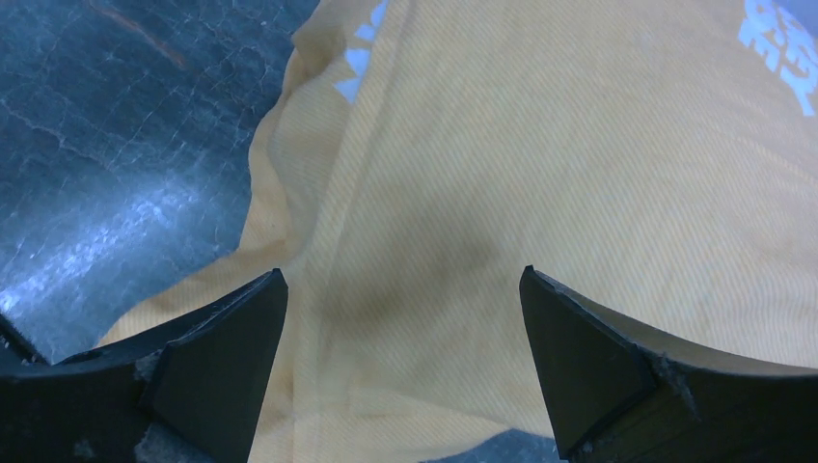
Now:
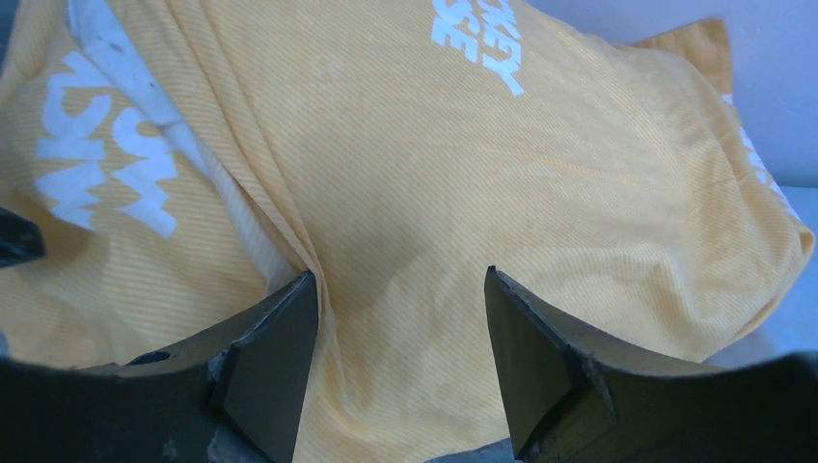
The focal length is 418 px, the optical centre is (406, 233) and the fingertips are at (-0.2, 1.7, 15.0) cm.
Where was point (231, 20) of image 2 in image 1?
out of view
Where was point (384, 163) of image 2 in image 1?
[669, 133]
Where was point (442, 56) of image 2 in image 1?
[745, 56]
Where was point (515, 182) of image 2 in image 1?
[784, 197]
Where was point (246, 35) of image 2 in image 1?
out of view
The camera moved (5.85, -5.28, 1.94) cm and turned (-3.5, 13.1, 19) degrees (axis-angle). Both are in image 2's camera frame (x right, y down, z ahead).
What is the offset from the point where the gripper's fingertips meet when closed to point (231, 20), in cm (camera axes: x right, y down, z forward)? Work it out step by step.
Match in image 1: out of view, so can't triangulate
Estimated depth ~ 17.1 cm
Right of the camera = (x - centre x) * depth / focal length = (231 - 406) * 17.1 / 418 = -7.2 cm
Down from the camera = (y - centre y) * depth / focal length = (20 - 233) * 17.1 / 418 = -8.7 cm
Offset = (right, down, depth) - fingertips = (-7.2, -8.7, 17.1) - (-0.2, 1.7, 15.0) = (-7.0, -10.4, 2.1) cm
Would closing now pinch that exact spot? no
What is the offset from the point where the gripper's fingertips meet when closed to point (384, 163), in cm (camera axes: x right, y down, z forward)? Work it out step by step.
Match in image 1: (669, 133)
Lens distortion: small
With the camera's turn undone = (669, 133) rotated by (3.5, -13.1, -19) degrees = (511, 57)
Disparity in x = 511 - 384 = 127 px
Pixels from centre = 511 - 406 = 105 px
Depth = (focal length * move right - pixels from centre * move ahead) / disparity = (418 * 5.85 - 105 * 1.94) / 127 = (2445.3 - 203.7) / 127 = 2241.6 / 127 = 17.7 cm
Right of the camera = (x - centre x) * depth / focal length = (384 - 406) * 17.7 / 418 = -0.9 cm
Down from the camera = (y - centre y) * depth / focal length = (163 - 233) * 17.7 / 418 = -3.0 cm
Offset = (right, down, depth) - fingertips = (-0.9, -3.0, 17.7) - (-0.2, 1.7, 15.0) = (-0.7, -4.7, 2.7) cm
Would closing now pinch that exact spot? no
